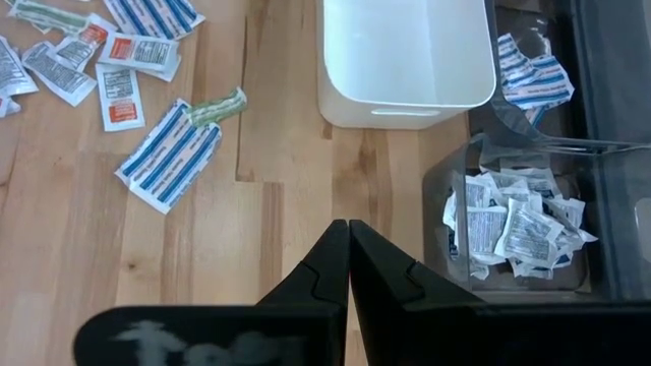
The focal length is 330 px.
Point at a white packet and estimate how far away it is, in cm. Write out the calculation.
Position in the image: (71, 84)
Edges: (29, 49), (86, 96)
Span in the image = sqrt((86 - 29)**2 + (96 - 49)**2) = 74 px
Physical span ~ 6.0 cm
Distance from the camera = focal length * physical span / span in the image = 330 * 6.0 / 74 = 26.8 cm
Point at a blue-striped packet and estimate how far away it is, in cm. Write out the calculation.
Position in the image: (159, 172)
Edges: (138, 197), (194, 127)
Span in the image = sqrt((194 - 138)**2 + (197 - 127)**2) = 90 px
Physical span ~ 7.6 cm
Distance from the camera = focal length * physical span / span in the image = 330 * 7.6 / 90 = 27.9 cm
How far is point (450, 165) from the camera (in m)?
0.281
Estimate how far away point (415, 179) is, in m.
0.325
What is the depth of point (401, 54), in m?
0.348
